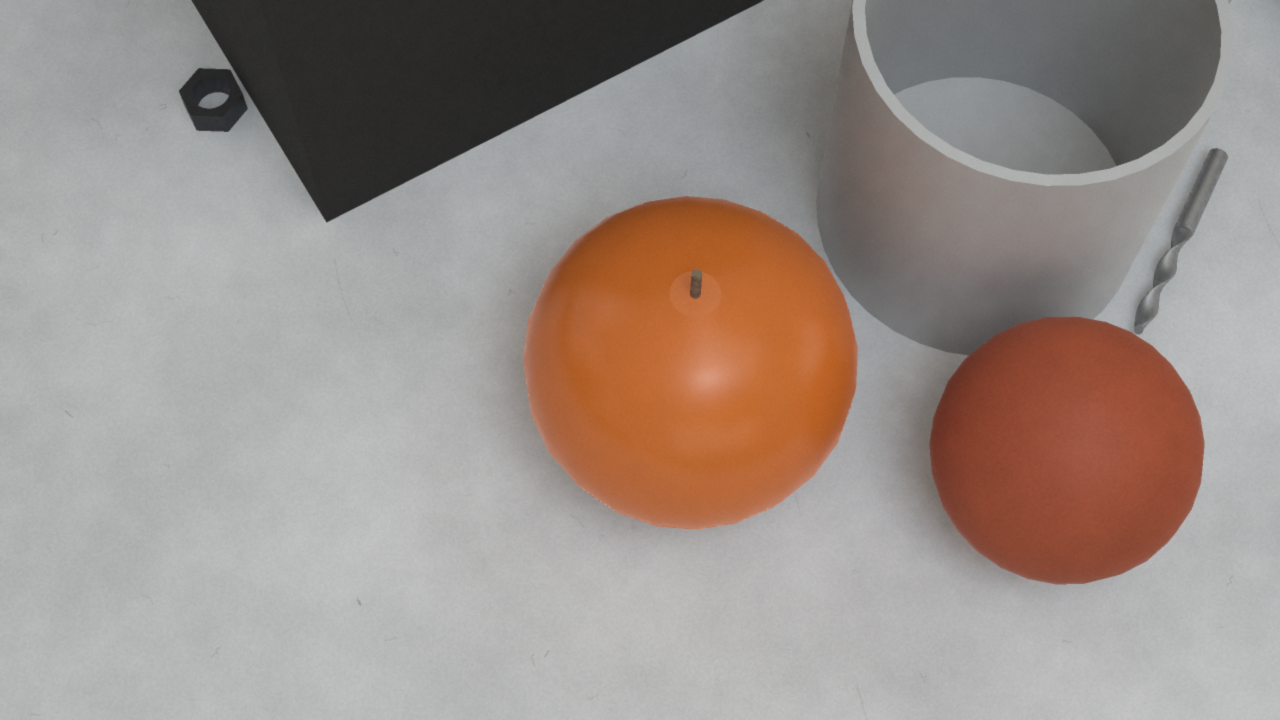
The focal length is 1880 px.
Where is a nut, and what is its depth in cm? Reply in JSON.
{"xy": [207, 86], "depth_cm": 54.7}
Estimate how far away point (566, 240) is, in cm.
53.1
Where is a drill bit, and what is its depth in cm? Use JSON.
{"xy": [1181, 235], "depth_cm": 52.9}
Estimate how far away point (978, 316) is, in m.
0.496
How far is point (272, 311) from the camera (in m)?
0.522
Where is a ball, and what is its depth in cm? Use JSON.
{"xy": [1067, 450], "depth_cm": 43.8}
